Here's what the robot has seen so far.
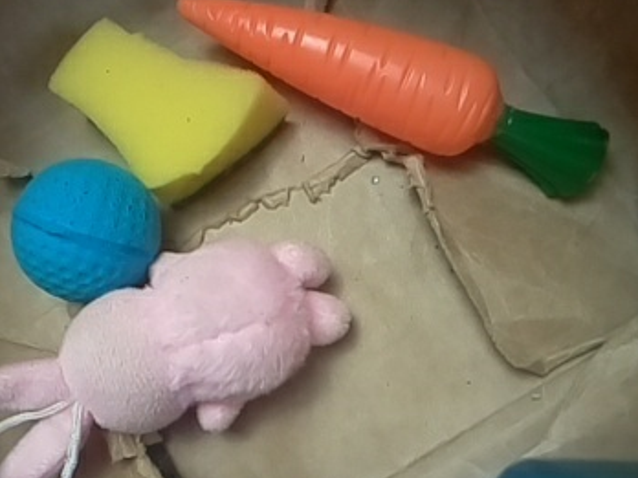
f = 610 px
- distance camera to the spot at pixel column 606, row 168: 19 centimeters
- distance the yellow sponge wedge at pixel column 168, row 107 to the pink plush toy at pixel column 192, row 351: 7 centimeters
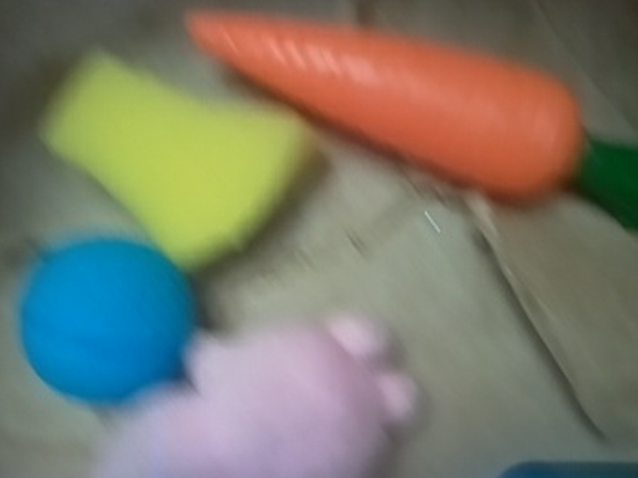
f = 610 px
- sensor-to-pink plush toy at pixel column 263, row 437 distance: 12 centimeters
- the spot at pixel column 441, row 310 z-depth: 17 centimeters
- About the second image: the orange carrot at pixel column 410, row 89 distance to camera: 15 centimeters
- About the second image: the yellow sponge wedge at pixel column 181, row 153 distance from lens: 14 centimeters
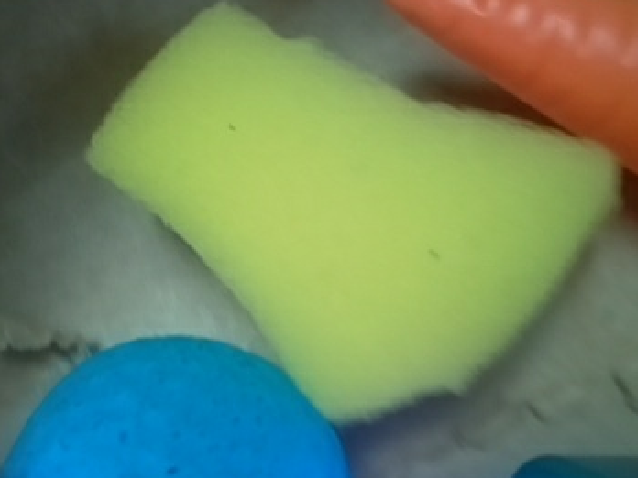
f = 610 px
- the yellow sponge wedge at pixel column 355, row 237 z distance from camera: 7 centimeters
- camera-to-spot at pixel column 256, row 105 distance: 7 centimeters
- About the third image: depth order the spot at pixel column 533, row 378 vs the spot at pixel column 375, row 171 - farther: The spot at pixel column 533, row 378
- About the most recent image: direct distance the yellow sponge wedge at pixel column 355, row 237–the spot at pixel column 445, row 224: 1 centimeter
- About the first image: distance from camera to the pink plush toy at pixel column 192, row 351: 15 centimeters
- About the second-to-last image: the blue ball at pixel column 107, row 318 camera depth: 12 centimeters
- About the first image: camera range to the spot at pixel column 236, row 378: 15 centimeters
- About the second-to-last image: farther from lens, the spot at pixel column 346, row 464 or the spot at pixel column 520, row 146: The spot at pixel column 520, row 146
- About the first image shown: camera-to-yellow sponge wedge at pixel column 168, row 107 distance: 17 centimeters
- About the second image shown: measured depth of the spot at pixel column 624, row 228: 17 centimeters
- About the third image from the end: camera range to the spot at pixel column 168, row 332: 15 centimeters
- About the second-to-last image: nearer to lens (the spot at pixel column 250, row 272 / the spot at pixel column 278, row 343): The spot at pixel column 278, row 343
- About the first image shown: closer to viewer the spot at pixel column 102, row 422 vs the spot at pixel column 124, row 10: The spot at pixel column 102, row 422
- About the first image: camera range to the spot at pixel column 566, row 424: 17 centimeters
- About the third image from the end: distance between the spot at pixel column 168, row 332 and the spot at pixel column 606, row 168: 14 centimeters
